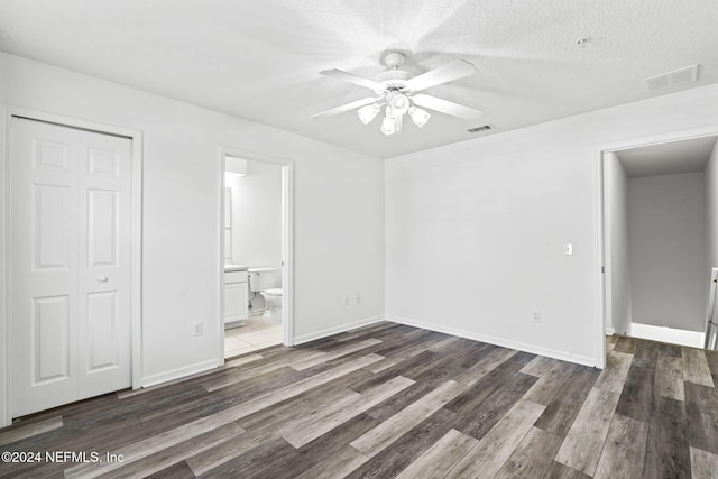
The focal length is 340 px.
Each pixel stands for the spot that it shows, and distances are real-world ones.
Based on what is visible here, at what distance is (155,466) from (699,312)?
8205 millimetres

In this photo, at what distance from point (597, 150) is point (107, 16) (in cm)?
397

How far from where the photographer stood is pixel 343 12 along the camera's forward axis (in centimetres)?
184

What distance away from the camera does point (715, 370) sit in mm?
3180

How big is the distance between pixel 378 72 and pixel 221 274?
2.33 meters

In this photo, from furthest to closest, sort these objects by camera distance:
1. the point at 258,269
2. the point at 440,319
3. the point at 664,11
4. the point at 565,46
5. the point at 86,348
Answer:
the point at 258,269
the point at 440,319
the point at 86,348
the point at 565,46
the point at 664,11

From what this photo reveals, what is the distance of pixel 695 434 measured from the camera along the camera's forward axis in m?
2.15

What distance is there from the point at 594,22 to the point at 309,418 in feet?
9.96

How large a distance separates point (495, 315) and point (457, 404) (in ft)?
5.64

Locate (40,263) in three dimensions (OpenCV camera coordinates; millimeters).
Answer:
(-2275, 169, 2416)

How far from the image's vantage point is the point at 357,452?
1.98 m

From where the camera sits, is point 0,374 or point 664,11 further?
point 0,374

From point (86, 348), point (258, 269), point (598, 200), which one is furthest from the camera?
point (258, 269)

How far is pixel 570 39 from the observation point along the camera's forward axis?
209 cm

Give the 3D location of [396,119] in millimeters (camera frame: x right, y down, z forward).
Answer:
(260, -829, 2332)

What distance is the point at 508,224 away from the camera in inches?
153

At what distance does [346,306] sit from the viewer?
4.57 meters

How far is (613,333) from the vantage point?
4.51 metres

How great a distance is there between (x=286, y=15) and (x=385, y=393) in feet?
8.86

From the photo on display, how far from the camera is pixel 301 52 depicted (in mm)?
2229

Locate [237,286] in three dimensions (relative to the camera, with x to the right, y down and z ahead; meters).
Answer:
(-1.70, 0.66, 4.73)

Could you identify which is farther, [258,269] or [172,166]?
[258,269]

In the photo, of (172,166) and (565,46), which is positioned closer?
(565,46)
